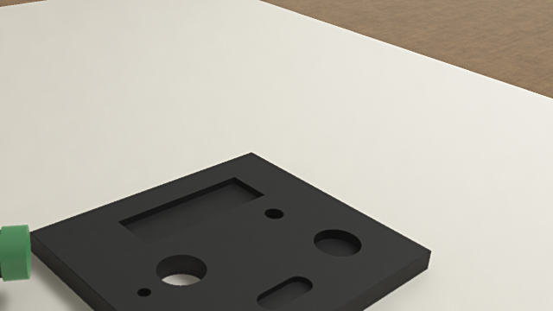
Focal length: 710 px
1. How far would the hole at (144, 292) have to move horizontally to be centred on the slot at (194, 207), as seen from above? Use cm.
9.5 centimetres
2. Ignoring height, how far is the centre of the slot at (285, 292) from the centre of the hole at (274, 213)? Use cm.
8.4 centimetres
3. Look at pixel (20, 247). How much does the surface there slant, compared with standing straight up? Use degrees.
45°
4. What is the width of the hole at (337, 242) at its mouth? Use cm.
3.1 centimetres
